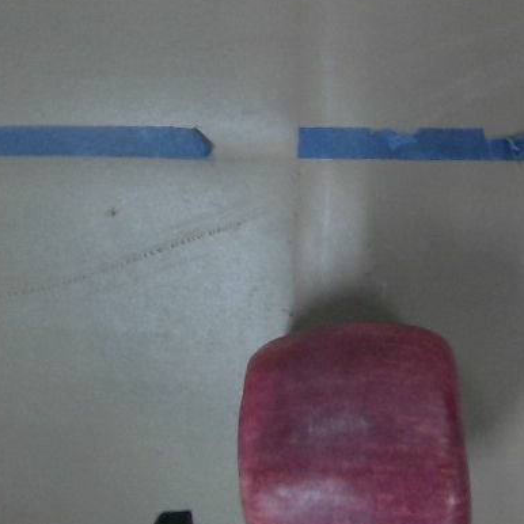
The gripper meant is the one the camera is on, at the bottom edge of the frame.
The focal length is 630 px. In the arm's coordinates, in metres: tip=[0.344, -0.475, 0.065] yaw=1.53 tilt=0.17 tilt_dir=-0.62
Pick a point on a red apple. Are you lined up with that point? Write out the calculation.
Red apple: at (354, 470)
Going straight down, the gripper lands at: (382, 515)
Gap right in the image ≈ -0.006 m
Gap up in the image ≈ 0.011 m
Image right, in the arm's axes = (cos(yaw), sin(yaw)) = (cos(1.53), sin(1.53)) = (0.041, 0.999)
Image up, in the arm's axes = (-sin(yaw), cos(yaw)) = (-0.999, 0.041)
Move = gap right · image right + gap up · image up = -0.006 · (0.041, 0.999) + 0.011 · (-0.999, 0.041) = (-0.011, -0.006) m
New position = tip + move = (0.344, -0.475) + (-0.011, -0.006) = (0.333, -0.481) m
Length of the move = √((-0.011)² + (-0.006)²) = 0.013 m
Lined up (within 0.02 m)? 0.013 < 0.02, so yes
